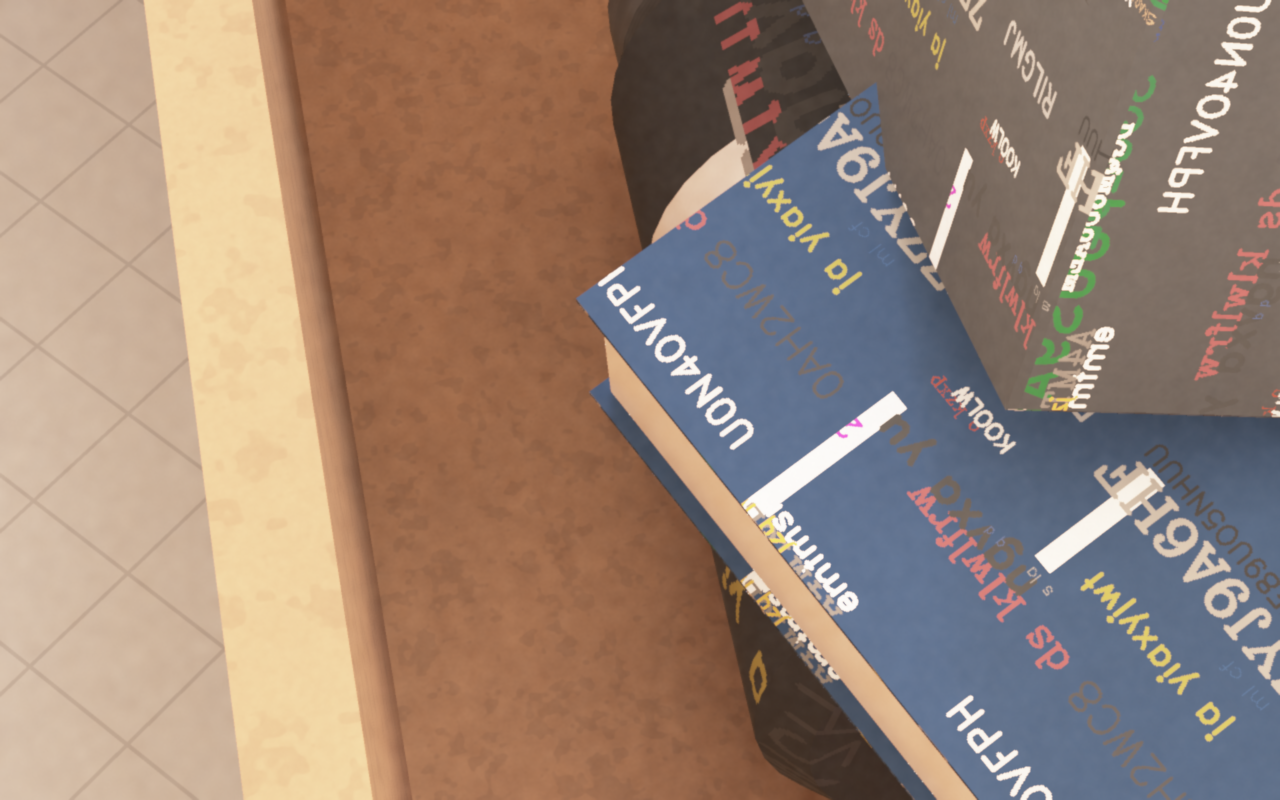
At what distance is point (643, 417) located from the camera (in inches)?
13.46

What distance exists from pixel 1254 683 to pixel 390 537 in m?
0.175

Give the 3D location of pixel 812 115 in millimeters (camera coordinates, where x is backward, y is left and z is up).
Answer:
(-405, -23, 38)

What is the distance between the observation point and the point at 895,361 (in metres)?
0.316

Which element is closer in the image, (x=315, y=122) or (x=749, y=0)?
(x=749, y=0)

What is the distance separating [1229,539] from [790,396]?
0.156ft

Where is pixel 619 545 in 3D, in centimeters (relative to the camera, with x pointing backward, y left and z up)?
(-44.7, 0.3, -2.2)

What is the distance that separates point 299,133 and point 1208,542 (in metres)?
0.166

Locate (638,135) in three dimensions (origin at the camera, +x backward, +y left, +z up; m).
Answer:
(-0.431, 0.000, 0.038)

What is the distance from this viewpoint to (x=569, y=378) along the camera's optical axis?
0.463 m

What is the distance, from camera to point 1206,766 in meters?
0.302

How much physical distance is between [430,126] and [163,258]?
4.8cm

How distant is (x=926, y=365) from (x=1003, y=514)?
0.059 ft

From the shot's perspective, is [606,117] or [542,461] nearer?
[542,461]

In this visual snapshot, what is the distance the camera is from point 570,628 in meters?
0.439

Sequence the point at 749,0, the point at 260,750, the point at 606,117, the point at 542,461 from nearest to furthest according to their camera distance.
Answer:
the point at 260,750 → the point at 749,0 → the point at 542,461 → the point at 606,117

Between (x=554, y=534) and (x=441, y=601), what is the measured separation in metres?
0.020

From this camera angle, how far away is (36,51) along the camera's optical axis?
50.6 centimetres

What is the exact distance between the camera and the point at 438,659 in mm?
437

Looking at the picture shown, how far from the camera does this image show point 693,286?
0.319 metres

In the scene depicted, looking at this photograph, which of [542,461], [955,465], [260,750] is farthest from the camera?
[542,461]

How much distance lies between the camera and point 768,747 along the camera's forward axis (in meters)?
0.394
